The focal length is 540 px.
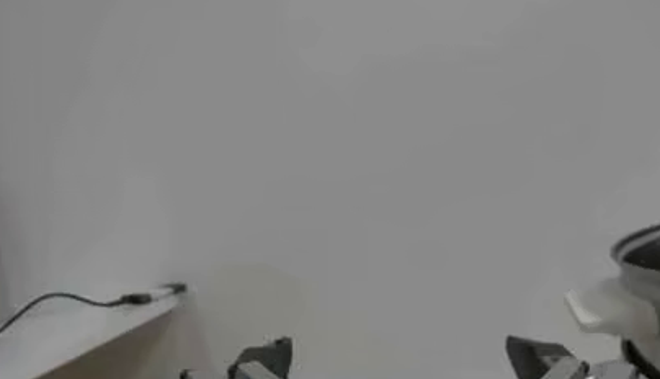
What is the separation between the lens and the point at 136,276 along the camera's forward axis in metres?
0.756

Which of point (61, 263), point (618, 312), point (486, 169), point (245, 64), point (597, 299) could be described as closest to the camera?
point (618, 312)

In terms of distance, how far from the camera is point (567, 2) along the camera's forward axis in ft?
2.096

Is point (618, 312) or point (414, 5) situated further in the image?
point (414, 5)

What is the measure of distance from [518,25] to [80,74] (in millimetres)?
583

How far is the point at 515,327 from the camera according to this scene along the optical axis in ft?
2.164

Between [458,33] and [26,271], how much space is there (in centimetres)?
67.7

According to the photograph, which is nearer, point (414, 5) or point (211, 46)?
point (414, 5)

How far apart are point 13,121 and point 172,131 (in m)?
0.237

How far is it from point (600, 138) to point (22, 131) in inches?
30.47

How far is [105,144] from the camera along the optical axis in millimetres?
762

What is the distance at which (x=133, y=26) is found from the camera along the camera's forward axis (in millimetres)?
751

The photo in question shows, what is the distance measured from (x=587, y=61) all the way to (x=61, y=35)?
69.3cm

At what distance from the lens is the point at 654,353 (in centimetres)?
30.7

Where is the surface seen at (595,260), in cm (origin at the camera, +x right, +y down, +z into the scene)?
(33.0, 8.8, 63.8)

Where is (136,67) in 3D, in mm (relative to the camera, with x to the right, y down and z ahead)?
(-258, -162, 751)

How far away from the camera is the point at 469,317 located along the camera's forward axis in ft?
2.198

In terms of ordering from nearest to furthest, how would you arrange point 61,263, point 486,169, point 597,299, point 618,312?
1. point 618,312
2. point 597,299
3. point 486,169
4. point 61,263

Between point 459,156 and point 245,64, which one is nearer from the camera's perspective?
point 459,156

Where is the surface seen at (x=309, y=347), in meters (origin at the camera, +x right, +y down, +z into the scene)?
(-0.026, 0.211, 0.711)

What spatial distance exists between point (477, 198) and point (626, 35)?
0.263 meters

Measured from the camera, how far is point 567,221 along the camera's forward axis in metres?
0.643

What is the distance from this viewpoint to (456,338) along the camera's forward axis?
674 mm
